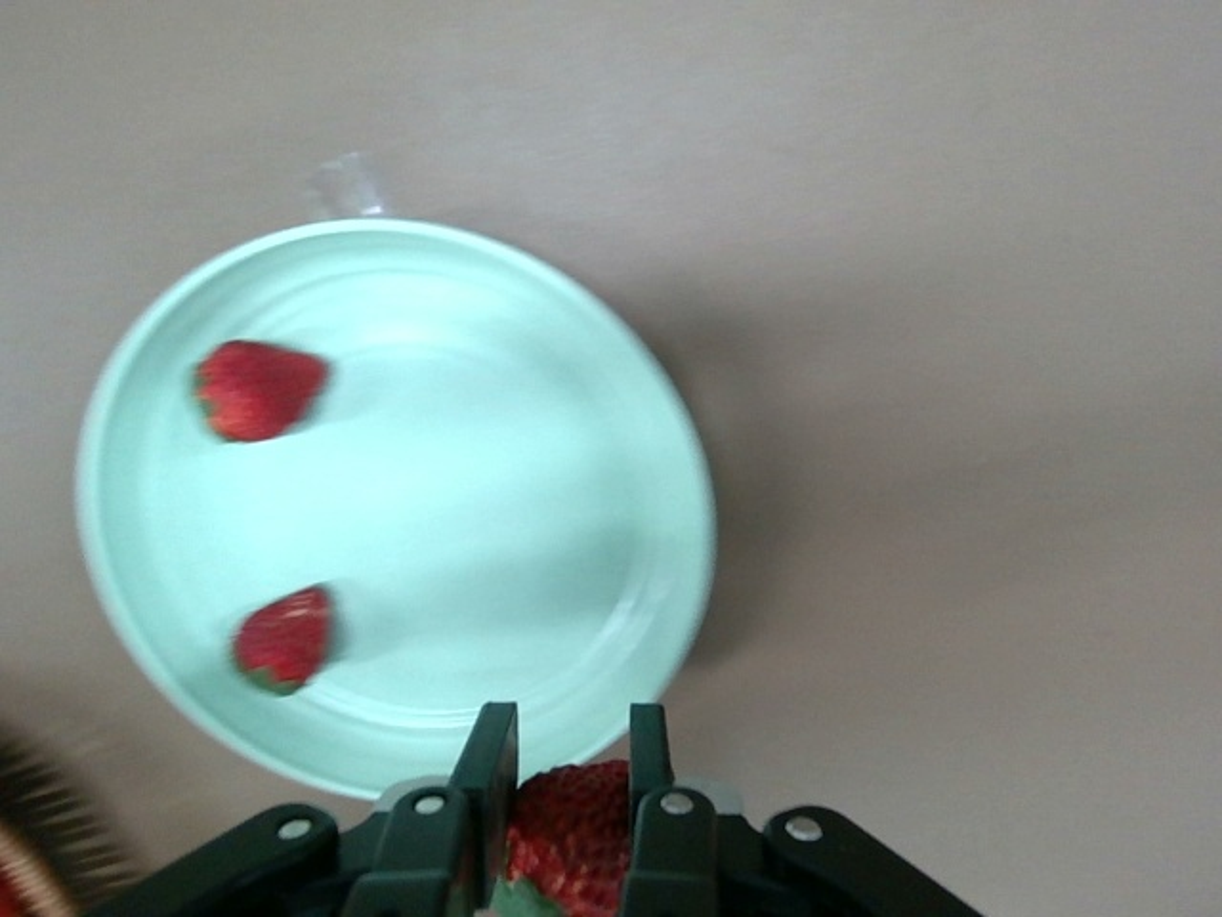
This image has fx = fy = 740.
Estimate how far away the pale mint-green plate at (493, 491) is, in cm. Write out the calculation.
True span ≈ 19.7 cm
Edge pixels: (84, 549), (702, 456)
Span in the image = √((702 − 84)² + (549 − 456)²) = 625 px
Depth = focal length × true span ÷ span in the image = 740 × 19.7 ÷ 625 = 23.3 cm
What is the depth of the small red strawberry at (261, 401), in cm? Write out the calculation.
True span ≈ 2.9 cm
Edge pixels: (261, 342), (261, 440)
Span in the image = 440 − 342 = 98 px
Depth = focal length × true span ÷ span in the image = 740 × 2.9 ÷ 98 = 21.9 cm
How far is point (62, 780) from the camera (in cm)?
29.0
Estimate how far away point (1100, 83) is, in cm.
21.9
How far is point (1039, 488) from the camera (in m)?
0.254
